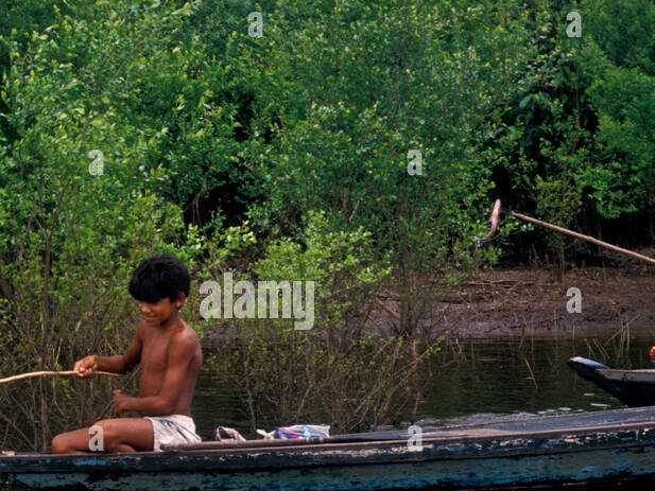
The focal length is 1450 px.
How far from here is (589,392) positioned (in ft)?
55.7

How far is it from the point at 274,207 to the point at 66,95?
3817 millimetres

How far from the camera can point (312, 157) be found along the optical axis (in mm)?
18485

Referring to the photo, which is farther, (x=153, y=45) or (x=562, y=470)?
(x=153, y=45)

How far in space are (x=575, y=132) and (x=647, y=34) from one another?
227 centimetres

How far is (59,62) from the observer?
19.4 m

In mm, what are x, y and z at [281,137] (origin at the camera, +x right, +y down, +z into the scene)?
(-591, -1388, 18847)

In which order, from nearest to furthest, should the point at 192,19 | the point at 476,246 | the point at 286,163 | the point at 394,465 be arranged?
the point at 394,465
the point at 286,163
the point at 476,246
the point at 192,19

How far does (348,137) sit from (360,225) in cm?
116

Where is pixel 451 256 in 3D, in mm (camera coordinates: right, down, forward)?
(2079, 184, 24572)

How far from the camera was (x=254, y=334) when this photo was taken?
14082mm

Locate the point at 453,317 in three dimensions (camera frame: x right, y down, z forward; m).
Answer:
(2.16, 1.24, 25.00)

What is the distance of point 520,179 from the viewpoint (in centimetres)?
2806

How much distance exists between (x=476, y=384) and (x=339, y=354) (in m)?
3.98

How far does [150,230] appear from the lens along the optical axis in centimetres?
1319

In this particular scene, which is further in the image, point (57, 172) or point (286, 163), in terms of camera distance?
point (286, 163)

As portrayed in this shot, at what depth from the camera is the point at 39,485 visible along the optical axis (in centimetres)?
1059

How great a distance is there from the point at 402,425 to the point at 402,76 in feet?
24.8

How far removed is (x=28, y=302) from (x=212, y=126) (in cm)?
723

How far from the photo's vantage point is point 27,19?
70.4 ft

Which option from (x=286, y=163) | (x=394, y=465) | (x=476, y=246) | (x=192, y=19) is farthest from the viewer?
(x=192, y=19)

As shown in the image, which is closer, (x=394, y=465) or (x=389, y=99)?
(x=394, y=465)

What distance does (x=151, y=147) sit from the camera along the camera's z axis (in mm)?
13773
